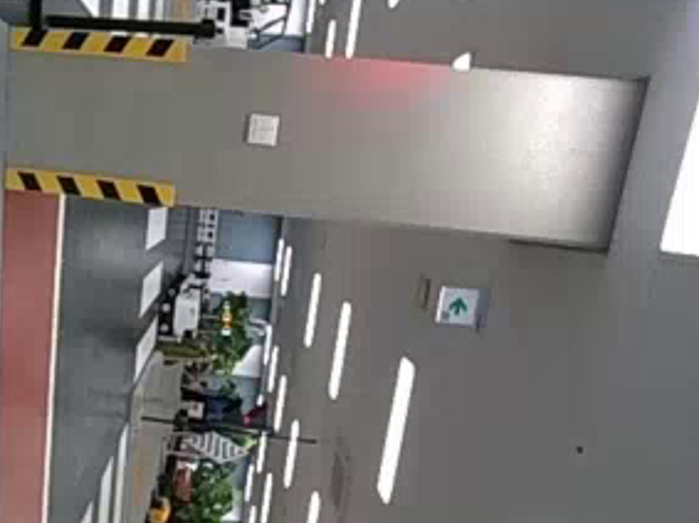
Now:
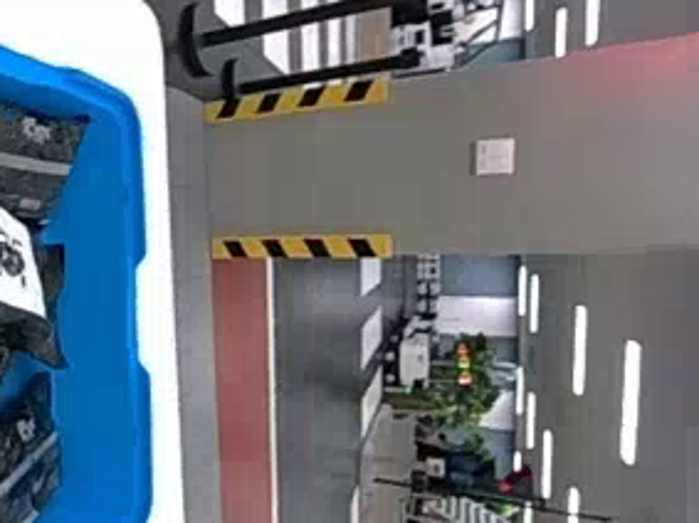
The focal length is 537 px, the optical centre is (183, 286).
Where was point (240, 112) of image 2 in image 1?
[46, 44]
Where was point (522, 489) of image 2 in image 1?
[259, 421]
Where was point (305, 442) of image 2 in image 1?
[82, 380]
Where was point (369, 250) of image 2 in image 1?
[155, 198]
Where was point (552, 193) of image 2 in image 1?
[300, 168]
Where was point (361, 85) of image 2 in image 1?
[163, 42]
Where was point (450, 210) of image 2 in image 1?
[225, 171]
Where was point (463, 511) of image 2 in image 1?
[213, 445]
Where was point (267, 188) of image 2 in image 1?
[67, 126]
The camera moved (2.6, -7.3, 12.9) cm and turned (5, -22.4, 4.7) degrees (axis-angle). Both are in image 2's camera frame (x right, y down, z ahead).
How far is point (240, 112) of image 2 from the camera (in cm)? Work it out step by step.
Same point in image 1: (46, 44)
Lens distortion: small
Corrected for the turn = (46, 44) rotated by (-5, 22.4, -4.7) degrees = (244, 107)
Shift in y = 107 − 112 = -5 px, too small to triangulate
Estimated depth ≈ 239.4 cm
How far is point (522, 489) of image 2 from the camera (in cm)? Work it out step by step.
Same point in image 1: (259, 421)
Lens distortion: small
Corrected for the turn = (259, 421) rotated by (-5, 22.4, -4.7) degrees = (521, 480)
Shift in y = 480 − 489 = -9 px, too small to triangulate
Estimated depth ≈ 752.9 cm
